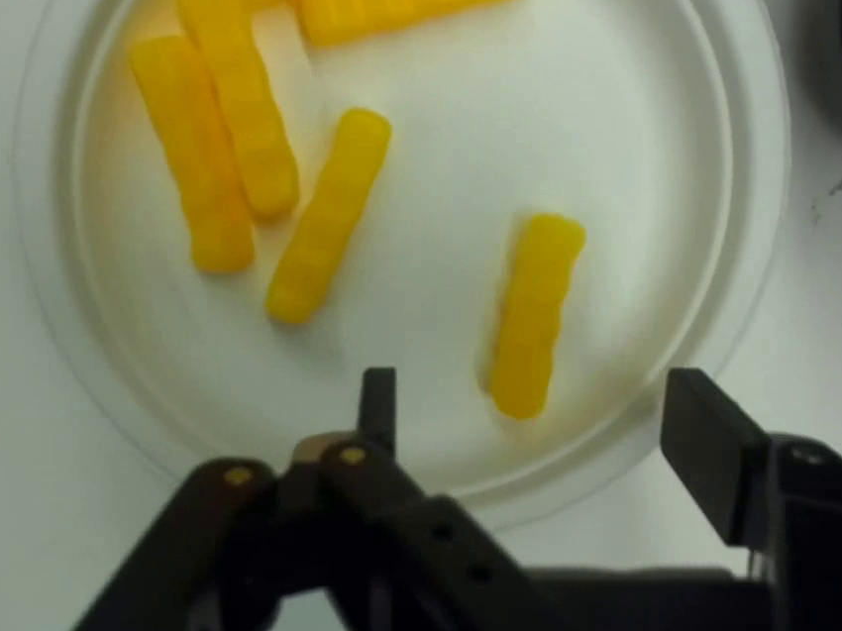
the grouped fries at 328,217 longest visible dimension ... 0.053 metres.
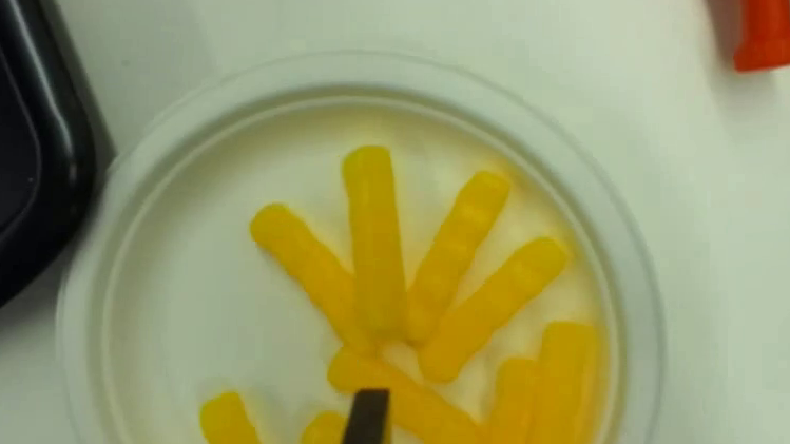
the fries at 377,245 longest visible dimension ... 0.054 metres.
